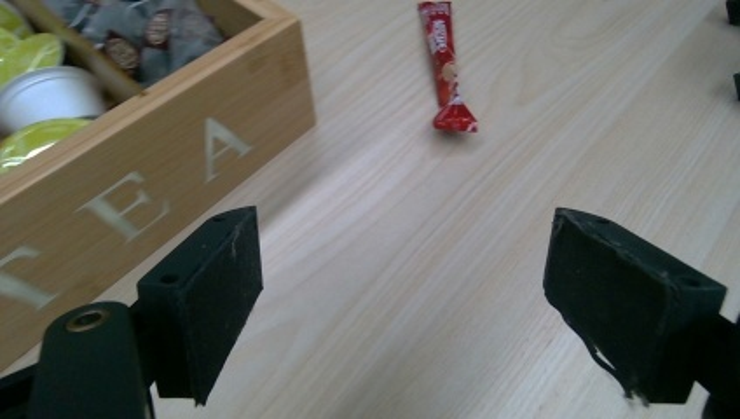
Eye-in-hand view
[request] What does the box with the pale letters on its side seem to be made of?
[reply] Wood, possibly bamboo
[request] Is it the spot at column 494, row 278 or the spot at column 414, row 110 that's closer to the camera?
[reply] spot at column 494, row 278
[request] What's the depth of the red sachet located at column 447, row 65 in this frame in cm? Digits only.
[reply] 24.9
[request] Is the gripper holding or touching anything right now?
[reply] No, it's empty
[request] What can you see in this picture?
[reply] A wooden box with green-lidded pods and grey packets inside, a red stick sachet, a pale wood-grain table and two black gripper fingers.
